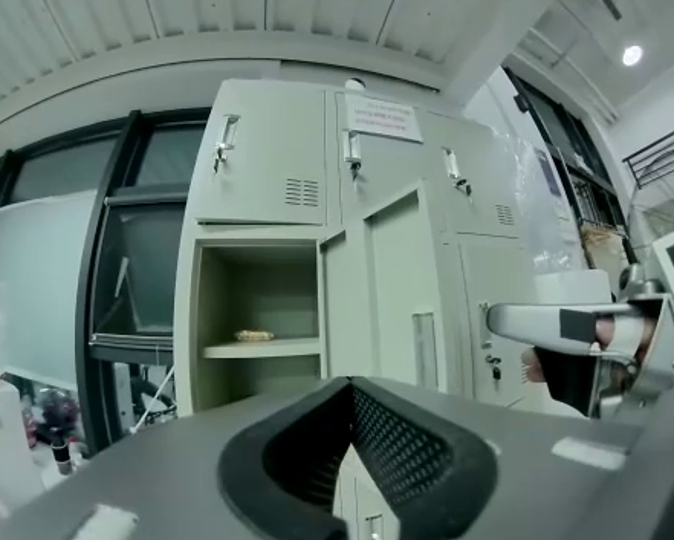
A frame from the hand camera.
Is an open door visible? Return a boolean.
true

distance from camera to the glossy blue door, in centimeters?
not in view

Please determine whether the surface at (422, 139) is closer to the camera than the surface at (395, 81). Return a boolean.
true

